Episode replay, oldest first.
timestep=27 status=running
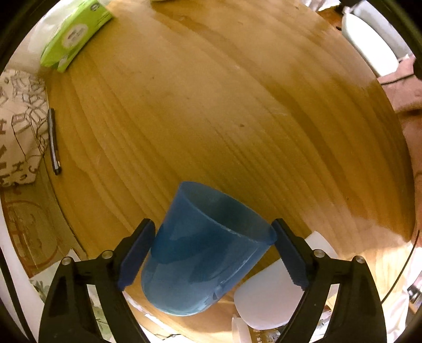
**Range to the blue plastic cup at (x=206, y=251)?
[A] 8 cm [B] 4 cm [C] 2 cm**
A

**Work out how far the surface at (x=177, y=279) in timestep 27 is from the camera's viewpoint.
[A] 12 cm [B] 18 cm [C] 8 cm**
C

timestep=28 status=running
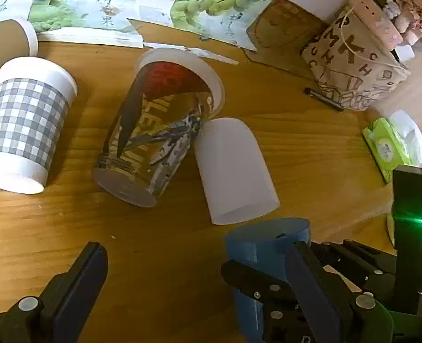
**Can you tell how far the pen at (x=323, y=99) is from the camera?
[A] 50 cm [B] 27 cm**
A

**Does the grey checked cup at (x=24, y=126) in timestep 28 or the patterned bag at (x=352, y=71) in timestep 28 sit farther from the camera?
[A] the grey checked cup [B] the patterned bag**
B

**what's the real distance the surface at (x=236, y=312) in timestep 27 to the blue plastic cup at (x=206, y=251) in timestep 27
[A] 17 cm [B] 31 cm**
A

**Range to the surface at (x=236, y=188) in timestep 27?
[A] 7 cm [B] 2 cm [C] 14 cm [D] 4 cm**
C

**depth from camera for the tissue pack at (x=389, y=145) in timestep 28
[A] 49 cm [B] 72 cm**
A

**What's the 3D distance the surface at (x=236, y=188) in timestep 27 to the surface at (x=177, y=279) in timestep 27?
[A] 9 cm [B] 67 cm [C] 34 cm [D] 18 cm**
A

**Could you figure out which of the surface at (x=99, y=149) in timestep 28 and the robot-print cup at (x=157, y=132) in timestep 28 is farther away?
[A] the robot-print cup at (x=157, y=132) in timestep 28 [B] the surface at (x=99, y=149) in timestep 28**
B

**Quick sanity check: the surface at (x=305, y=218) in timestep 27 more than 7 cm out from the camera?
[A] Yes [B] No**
A

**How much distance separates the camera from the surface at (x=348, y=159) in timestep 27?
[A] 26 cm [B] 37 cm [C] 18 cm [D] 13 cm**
D

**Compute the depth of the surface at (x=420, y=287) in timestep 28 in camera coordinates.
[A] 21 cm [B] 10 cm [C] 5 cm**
B

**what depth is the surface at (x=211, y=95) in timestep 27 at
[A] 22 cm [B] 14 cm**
B

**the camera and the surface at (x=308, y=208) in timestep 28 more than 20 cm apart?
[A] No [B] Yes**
B

